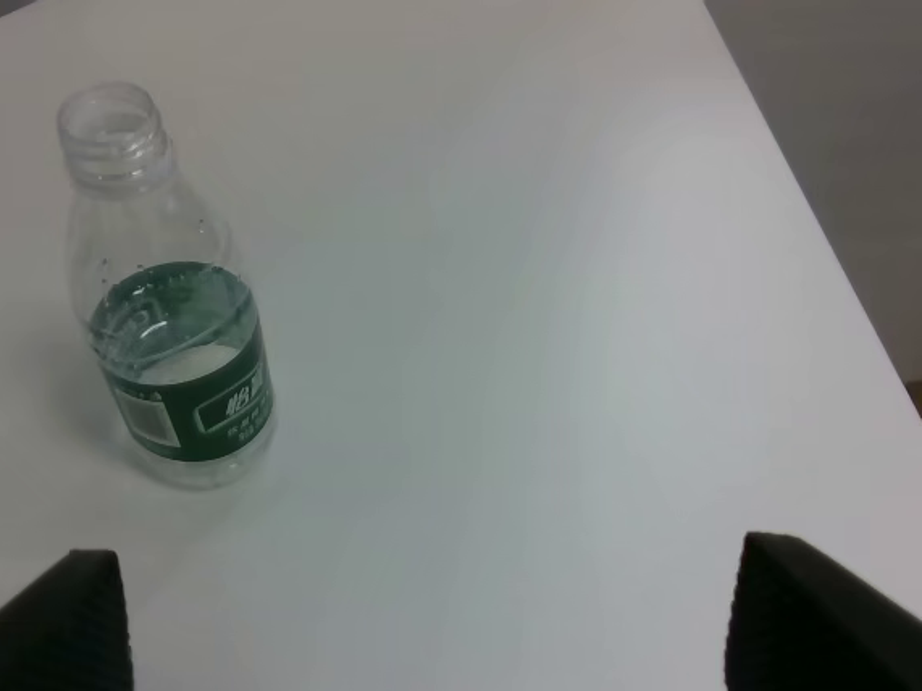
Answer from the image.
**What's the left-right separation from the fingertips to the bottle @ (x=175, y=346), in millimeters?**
80 mm left

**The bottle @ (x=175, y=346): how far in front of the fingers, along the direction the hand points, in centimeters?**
20.9 cm

